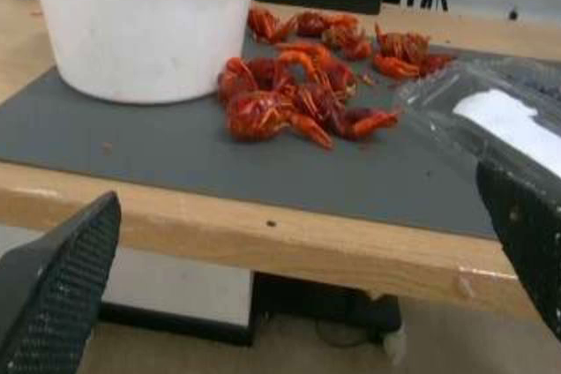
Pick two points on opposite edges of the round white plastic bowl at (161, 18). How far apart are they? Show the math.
Actual size ≈ 18.7 cm
Edge pixels: (45, 18), (245, 18)
Size in the image = 245 - 45 = 200 px
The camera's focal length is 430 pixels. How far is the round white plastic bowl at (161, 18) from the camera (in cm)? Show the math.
Depth = focal length · actual size / size in the image = 430 · 18.7 / 200 = 40.2 cm
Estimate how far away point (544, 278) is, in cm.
9.0
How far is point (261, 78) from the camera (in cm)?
42.0
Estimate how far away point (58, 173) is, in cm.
31.8
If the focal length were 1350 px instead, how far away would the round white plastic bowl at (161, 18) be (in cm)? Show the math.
Depth = focal length · actual size / size in the image = 1350 · 18.7 / 200 = 126.2 cm
